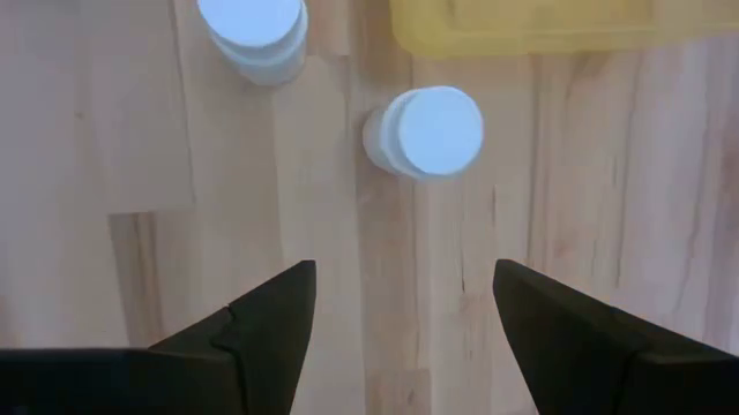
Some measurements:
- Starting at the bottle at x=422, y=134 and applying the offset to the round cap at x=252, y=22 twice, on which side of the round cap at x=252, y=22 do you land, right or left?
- left
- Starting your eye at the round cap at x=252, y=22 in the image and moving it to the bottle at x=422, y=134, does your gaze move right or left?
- right
